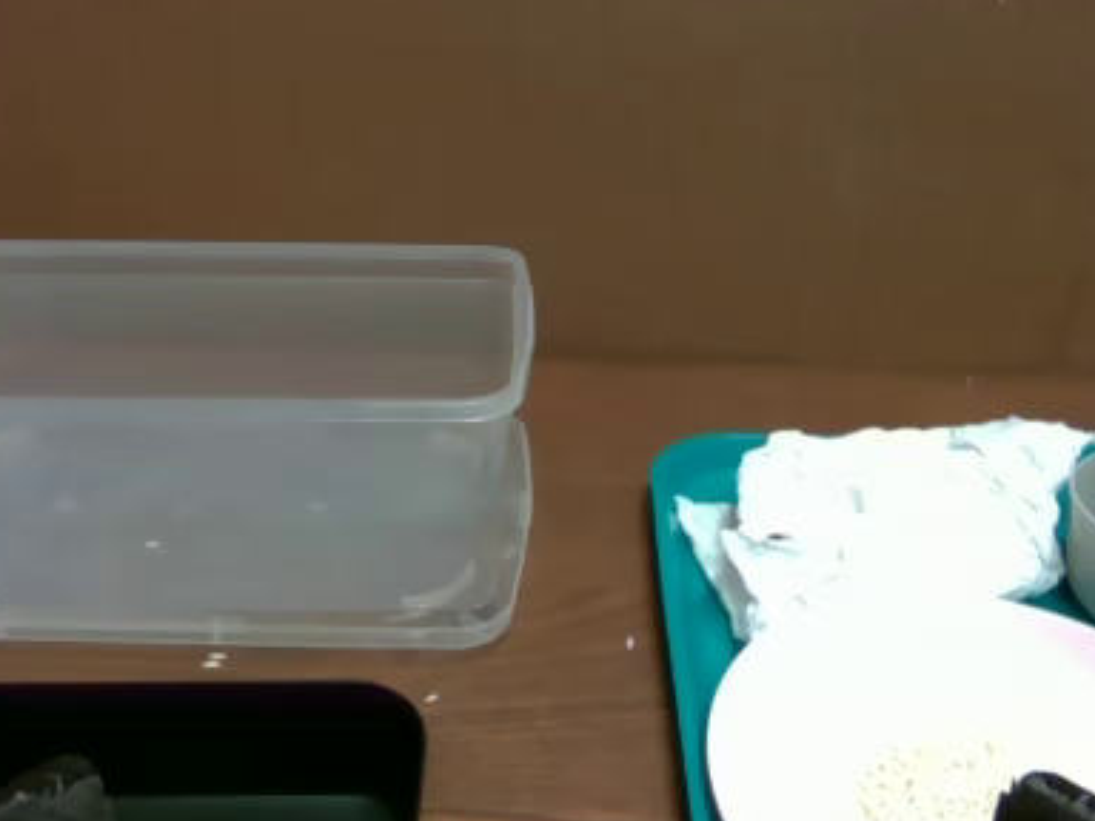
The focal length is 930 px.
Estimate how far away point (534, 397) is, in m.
0.564
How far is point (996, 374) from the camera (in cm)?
60.9
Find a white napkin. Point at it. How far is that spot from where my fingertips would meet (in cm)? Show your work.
Where the fingertips would meet: pixel (549, 810), depth ≈ 9.5 cm
White napkin: pixel (893, 517), depth ≈ 38.6 cm
Forward = object depth - fingertip depth = 38.6 - 9.5 = 29.1 cm
Right of the fingertips ≈ 14.1 cm
Down from the fingertips ≈ -1.9 cm
Straight-line distance = √(forward² + right² + down²) = √(29.1² + 14.1² + (-1.9)²) = 32.4 cm
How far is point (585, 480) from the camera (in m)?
0.480
